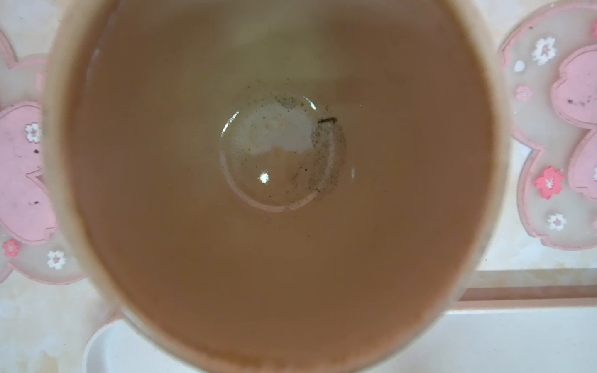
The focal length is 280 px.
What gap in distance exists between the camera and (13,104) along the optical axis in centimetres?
13.5

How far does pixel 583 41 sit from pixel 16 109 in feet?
0.957

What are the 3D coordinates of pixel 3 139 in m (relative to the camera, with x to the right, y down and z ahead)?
(-0.162, -0.024, 0.138)

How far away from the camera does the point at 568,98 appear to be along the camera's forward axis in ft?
0.495

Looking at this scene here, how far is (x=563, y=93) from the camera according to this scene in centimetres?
15.0

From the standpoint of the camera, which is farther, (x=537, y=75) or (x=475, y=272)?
(x=475, y=272)

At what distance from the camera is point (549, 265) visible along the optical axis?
172 millimetres

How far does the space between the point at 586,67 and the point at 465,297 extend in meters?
0.127

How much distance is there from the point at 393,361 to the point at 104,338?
0.569 ft

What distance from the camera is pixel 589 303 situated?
170mm

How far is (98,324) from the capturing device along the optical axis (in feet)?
0.549

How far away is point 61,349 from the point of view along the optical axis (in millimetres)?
170

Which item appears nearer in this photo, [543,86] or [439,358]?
[543,86]

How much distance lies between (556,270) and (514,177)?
58 millimetres

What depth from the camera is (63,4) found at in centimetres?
12.7

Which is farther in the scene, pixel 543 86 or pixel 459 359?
pixel 459 359

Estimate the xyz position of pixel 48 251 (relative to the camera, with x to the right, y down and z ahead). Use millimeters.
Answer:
(-147, 36, 154)

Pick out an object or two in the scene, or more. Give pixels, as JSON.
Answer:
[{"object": "cream cup", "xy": [270, 142]}]
